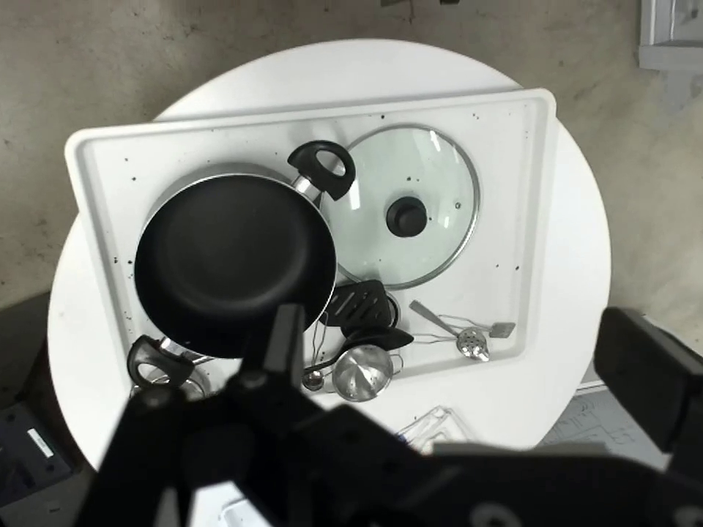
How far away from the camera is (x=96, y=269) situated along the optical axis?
700 millimetres

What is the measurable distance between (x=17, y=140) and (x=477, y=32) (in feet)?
3.92

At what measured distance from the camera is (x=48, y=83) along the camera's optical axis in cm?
123.5

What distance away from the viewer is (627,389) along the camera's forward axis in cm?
14.5

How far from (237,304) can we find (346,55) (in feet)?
1.22

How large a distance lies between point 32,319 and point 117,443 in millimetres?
1396

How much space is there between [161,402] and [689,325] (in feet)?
7.86

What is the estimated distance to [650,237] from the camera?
187.6 cm

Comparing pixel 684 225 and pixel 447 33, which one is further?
pixel 684 225

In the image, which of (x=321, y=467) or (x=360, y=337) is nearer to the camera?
(x=321, y=467)

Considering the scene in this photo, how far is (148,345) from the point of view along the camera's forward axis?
2.263 feet

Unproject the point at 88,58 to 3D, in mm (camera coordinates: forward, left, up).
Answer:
(1236, 605, 472)

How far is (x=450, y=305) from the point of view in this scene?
2.862ft

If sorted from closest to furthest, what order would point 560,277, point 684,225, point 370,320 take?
point 370,320 → point 560,277 → point 684,225

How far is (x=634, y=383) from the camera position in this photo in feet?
0.46

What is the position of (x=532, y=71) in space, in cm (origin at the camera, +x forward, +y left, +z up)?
(154.0, -51.7, 54.9)

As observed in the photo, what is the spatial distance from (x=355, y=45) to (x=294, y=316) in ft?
2.06

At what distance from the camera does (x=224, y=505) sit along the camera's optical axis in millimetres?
901

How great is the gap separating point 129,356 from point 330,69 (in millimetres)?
454

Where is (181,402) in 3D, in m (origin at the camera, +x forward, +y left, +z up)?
(0.107, 0.034, -0.028)

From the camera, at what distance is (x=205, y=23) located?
1272 millimetres

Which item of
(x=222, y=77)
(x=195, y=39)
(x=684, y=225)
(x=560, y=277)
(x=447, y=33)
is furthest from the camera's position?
(x=684, y=225)

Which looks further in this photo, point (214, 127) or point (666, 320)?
point (666, 320)
